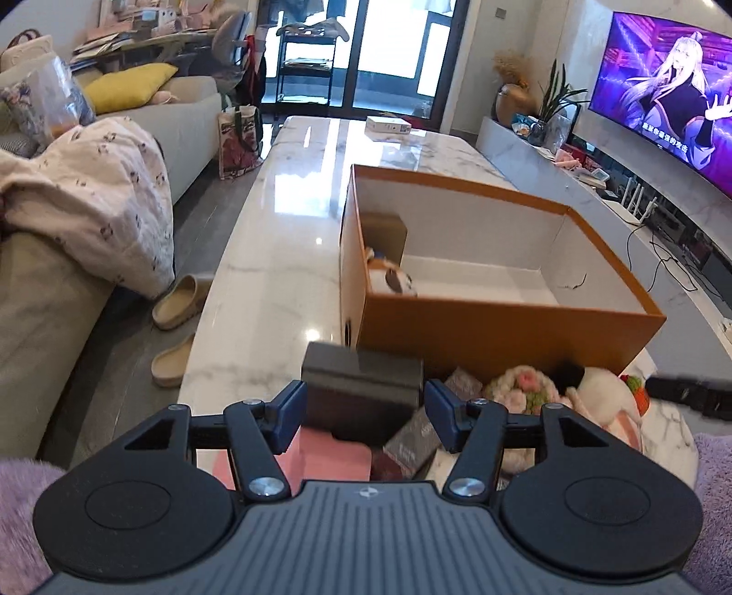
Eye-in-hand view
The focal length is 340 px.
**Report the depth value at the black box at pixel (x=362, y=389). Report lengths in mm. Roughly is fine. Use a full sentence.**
The depth of the black box at pixel (x=362, y=389) is 192 mm.

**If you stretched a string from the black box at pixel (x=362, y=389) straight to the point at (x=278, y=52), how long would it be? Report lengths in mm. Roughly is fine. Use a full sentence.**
The real-world distance between the black box at pixel (x=362, y=389) and the point at (x=278, y=52) is approximately 2909 mm.

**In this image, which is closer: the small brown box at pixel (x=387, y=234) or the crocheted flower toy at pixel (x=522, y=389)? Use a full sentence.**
Checking the small brown box at pixel (x=387, y=234) against the crocheted flower toy at pixel (x=522, y=389), the one with less depth is the crocheted flower toy.

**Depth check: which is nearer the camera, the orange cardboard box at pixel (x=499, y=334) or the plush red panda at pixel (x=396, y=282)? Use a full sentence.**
Between the orange cardboard box at pixel (x=499, y=334) and the plush red panda at pixel (x=396, y=282), the one closer to the camera is the orange cardboard box.

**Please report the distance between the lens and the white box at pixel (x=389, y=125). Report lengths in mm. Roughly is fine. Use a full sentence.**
The distance between the lens and the white box at pixel (x=389, y=125) is 878 mm.

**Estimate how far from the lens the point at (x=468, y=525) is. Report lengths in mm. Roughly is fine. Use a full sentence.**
The depth at the point at (x=468, y=525) is 48 mm.

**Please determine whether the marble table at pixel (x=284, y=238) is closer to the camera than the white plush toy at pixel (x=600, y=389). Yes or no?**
No.

